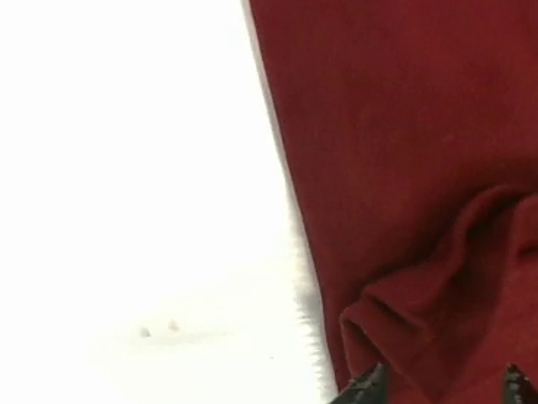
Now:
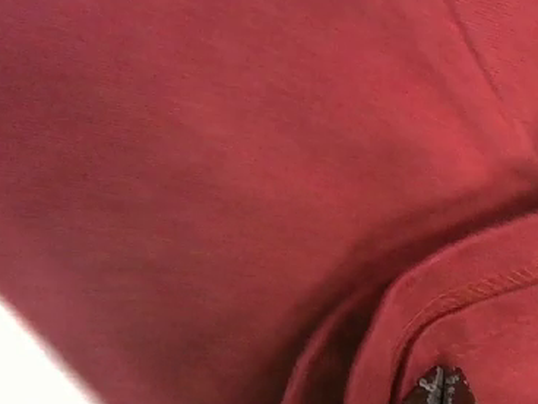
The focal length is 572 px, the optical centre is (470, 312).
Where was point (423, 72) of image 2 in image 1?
out of view
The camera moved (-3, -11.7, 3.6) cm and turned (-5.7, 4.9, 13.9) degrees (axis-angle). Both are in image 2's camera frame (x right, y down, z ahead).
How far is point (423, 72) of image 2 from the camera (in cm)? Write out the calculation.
Match in image 1: out of view, so can't triangulate
Depth ~ 12.0 cm
